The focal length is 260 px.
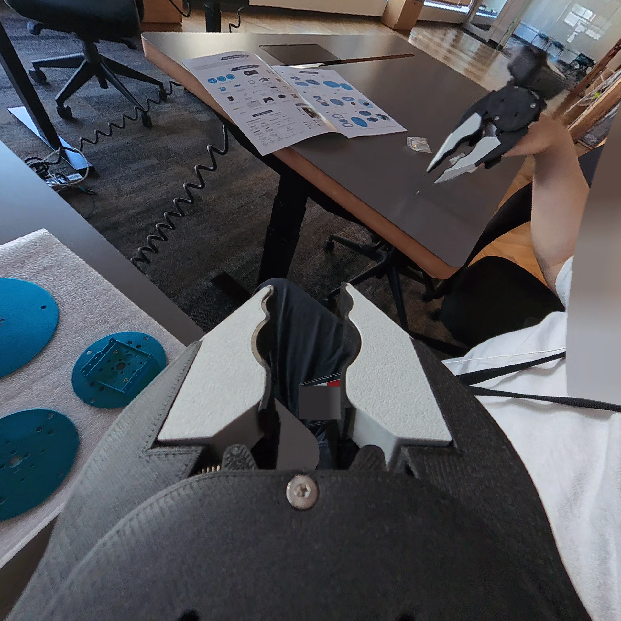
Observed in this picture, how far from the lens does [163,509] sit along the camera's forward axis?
1.89 inches

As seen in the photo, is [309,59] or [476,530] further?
[309,59]

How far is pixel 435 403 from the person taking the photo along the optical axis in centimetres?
7.1

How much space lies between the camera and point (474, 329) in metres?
0.784

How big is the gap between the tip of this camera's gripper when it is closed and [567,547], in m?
0.260

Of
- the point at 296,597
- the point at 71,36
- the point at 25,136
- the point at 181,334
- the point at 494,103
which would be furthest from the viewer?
the point at 71,36

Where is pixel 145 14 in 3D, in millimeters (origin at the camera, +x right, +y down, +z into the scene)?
(-1407, -2525, 2224)

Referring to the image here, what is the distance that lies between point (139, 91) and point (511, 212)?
2299mm

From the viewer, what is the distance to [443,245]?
1.396ft

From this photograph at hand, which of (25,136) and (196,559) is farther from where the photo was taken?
(25,136)

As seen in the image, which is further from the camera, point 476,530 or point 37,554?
point 37,554

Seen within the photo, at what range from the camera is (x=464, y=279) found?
0.920 m

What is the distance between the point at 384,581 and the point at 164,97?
2.485 metres

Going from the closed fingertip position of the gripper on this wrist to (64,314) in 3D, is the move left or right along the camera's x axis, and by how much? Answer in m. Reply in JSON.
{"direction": "left", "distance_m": 0.262}

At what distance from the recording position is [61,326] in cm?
27.1

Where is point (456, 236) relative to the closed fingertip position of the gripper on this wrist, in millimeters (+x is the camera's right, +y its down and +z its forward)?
(251, -113, 294)

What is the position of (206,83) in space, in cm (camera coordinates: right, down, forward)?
(-19.2, -41.8, 48.1)

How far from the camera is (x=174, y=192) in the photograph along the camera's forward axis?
1.372 m

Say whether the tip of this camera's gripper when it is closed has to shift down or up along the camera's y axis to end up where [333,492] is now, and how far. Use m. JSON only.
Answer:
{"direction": "down", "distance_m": 0.049}

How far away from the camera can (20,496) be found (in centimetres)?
20.1

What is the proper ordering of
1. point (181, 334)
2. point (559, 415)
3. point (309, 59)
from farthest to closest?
point (309, 59), point (181, 334), point (559, 415)

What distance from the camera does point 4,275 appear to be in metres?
0.283

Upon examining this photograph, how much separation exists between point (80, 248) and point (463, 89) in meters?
1.335

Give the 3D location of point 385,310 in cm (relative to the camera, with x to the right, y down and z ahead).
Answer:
(39.2, -0.1, 135.7)

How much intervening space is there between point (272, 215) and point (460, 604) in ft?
2.341

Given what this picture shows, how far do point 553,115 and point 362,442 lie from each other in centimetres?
583.2

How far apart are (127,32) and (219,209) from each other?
930mm
